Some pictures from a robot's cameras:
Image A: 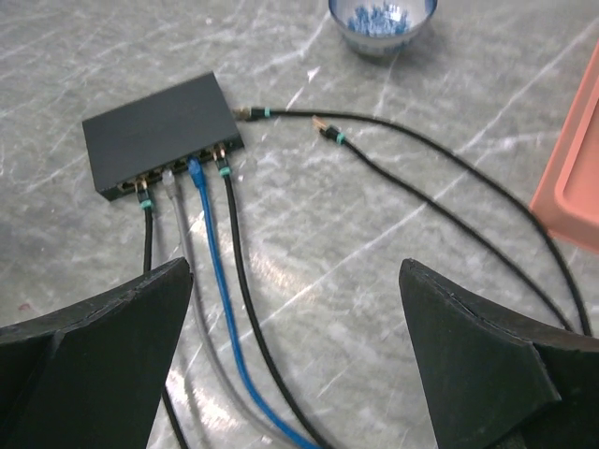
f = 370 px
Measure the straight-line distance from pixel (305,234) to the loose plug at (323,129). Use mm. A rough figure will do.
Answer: 120 millimetres.
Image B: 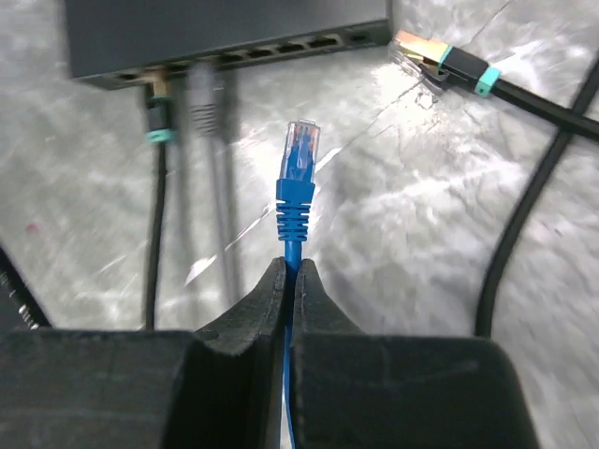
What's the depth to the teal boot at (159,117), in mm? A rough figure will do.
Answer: 179 millimetres.
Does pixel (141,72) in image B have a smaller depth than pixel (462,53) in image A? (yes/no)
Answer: Yes.
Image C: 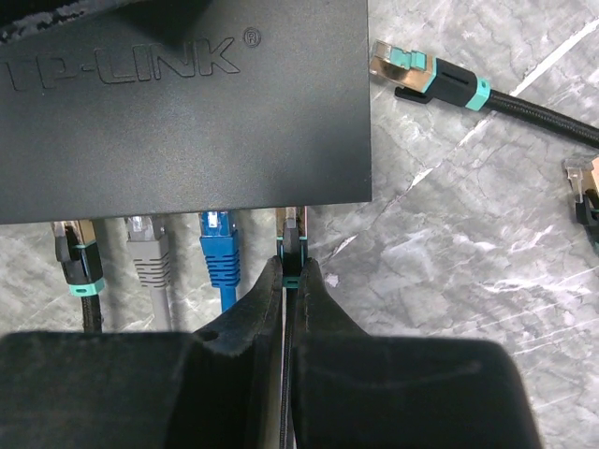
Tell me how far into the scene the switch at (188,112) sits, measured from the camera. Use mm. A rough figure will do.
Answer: 117 millimetres.
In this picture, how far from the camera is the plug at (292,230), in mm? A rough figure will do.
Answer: 139 millimetres.
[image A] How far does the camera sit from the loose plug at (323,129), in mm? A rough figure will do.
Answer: 399 millimetres.
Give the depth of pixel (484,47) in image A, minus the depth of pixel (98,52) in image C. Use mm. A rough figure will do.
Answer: 324 millimetres.
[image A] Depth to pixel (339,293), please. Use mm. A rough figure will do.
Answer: 334 millimetres.
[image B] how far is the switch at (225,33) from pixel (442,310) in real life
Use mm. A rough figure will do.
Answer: 151 millimetres.
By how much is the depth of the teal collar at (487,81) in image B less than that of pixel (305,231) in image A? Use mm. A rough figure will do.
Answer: 225 millimetres.
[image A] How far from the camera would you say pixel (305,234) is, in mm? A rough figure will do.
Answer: 360 millimetres.
